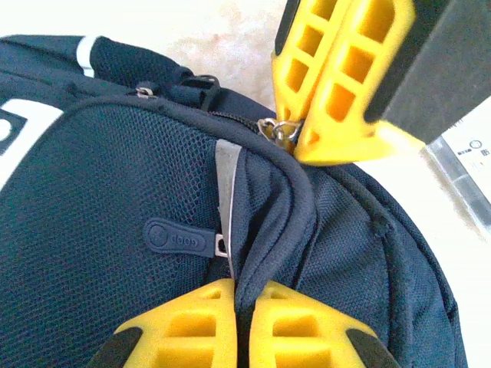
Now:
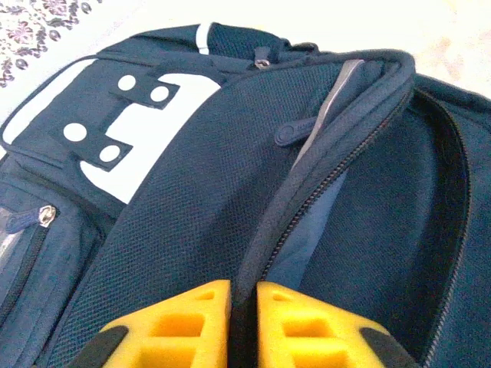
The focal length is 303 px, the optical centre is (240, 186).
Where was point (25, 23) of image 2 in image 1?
out of view
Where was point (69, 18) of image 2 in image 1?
out of view
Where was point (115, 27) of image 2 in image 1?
out of view
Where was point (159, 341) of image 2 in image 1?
on the gripper
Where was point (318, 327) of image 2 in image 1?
on the gripper
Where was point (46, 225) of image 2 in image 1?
out of view
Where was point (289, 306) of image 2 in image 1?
on the gripper
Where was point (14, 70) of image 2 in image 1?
out of view
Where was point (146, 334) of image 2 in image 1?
on the gripper
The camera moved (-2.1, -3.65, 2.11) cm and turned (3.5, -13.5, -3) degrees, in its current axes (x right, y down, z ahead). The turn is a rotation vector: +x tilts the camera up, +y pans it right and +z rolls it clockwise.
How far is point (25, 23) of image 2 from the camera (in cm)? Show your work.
Match in image 1: out of view, so can't triangulate
Depth ≈ 38.8 cm
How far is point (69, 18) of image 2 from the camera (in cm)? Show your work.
Match in image 1: out of view, so can't triangulate
Depth ≈ 41.8 cm
